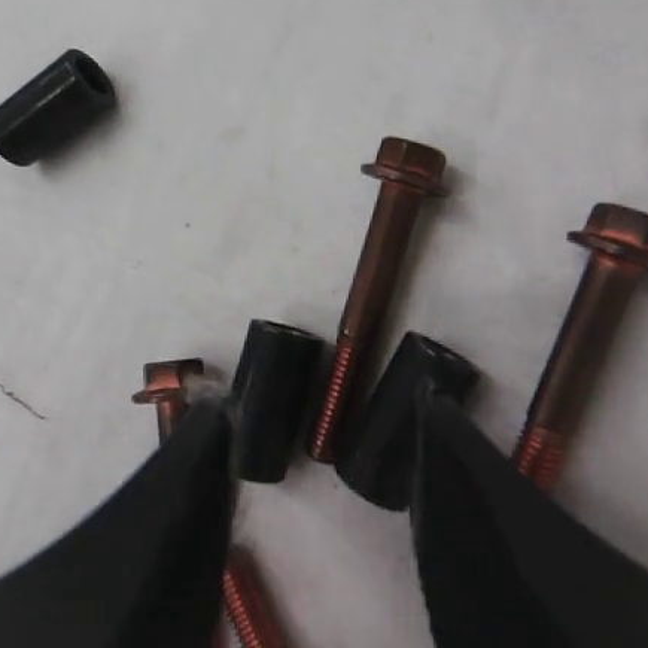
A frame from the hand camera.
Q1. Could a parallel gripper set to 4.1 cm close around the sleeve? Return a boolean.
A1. true

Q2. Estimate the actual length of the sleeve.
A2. 3.5 cm

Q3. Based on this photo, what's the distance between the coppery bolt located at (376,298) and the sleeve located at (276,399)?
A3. 3.2 cm

